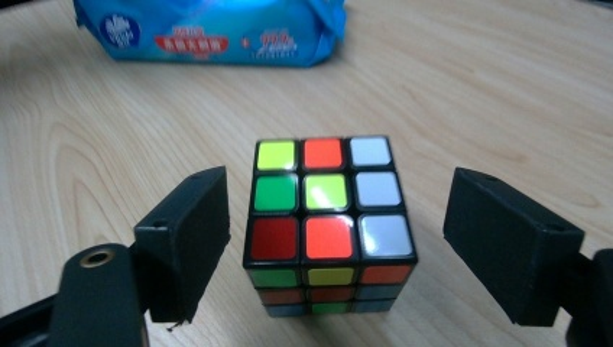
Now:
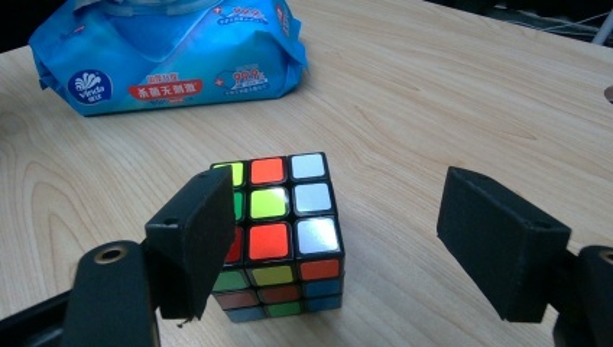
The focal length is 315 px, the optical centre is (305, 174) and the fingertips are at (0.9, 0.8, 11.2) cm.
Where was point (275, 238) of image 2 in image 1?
[336, 235]
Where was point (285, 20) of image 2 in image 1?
out of view
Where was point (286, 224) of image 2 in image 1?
[349, 219]
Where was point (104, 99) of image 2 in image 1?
[132, 45]
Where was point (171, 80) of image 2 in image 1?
[196, 34]
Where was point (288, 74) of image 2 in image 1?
[320, 42]
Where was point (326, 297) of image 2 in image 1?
[378, 300]
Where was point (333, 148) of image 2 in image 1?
[379, 130]
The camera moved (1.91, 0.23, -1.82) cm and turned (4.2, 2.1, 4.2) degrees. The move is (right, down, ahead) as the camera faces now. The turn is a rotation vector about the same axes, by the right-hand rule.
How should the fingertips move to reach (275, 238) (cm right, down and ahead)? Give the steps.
Match in image 1: (336, 235)
Lens distortion: small
With the camera's turn undone = (336, 235) rotated by (-4.2, -2.1, -4.2) degrees = (330, 257)
Disparity in x = 330 - 275 = 55 px
Pixels from centre = 330 - 305 = 25 px
Depth = (focal length × move right - pixels from centre × move ahead) / disparity = (315 × 1.91 - 25 × (-1.82)) / 55 = (601.65 - (-45.5)) / 55 = 647.15 / 55 = 11.8 cm
Right of the camera = (x - centre x) × depth / focal length = (275 - 305) × 11.8 / 315 = -1.1 cm
Down from the camera = (y - centre y) × depth / focal length = (238 - 174) × 11.8 / 315 = 2.4 cm
Offset = (right, down, depth) - fingertips = (-1.1, 2.4, 11.8) - (0.9, 0.8, 11.2) = (-2.0, 1.6, 0.6) cm
Between the fingers? maybe
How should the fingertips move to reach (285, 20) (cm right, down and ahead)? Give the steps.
Match in image 1: out of view, so can't triangulate
Depth ≈ 28.4 cm
Right of the camera = (x - centre x) × depth / focal length = (285 - 305) × 28.4 / 315 = -1.8 cm
Down from the camera = (y - centre y) × depth / focal length = (20 - 174) × 28.4 / 315 = -13.9 cm
Offset = (right, down, depth) - fingertips = (-1.8, -13.9, 28.4) - (0.9, 0.8, 11.2) = (-2.7, -14.7, 17.2) cm
Between the fingers? no
